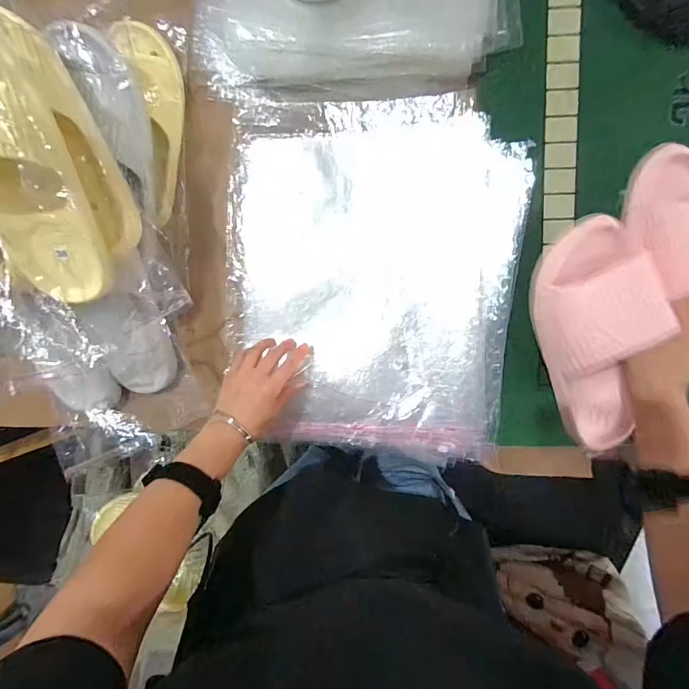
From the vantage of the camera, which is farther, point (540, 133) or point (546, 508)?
point (546, 508)

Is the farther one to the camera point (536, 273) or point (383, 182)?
point (383, 182)

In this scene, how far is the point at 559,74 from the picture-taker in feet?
1.496

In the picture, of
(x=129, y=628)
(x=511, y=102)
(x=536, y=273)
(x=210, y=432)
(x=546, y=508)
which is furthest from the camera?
(x=546, y=508)

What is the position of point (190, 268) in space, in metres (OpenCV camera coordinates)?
(-0.208, -0.103, 0.494)

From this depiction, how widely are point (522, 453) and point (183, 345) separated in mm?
511

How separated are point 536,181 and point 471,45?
17.5 cm

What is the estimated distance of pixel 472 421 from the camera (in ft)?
1.545

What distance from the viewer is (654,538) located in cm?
31.0

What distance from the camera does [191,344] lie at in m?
0.504

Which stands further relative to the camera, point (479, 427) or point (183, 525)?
point (479, 427)

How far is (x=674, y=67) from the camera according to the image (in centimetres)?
44.7

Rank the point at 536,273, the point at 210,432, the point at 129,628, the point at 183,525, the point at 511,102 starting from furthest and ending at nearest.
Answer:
the point at 511,102
the point at 210,432
the point at 536,273
the point at 183,525
the point at 129,628

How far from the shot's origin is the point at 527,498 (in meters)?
0.852

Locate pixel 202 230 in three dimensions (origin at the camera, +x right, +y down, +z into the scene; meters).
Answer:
(-0.194, -0.156, 0.498)

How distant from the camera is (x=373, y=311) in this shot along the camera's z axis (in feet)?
1.583

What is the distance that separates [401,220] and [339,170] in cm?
10.0

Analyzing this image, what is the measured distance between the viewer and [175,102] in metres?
0.467

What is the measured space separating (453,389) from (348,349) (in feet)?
0.476

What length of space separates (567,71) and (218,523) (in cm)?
83.0

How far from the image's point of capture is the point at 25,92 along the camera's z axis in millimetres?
301

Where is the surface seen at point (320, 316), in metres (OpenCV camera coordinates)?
(-0.033, -0.038, 0.492)

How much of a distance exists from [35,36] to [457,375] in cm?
56.5
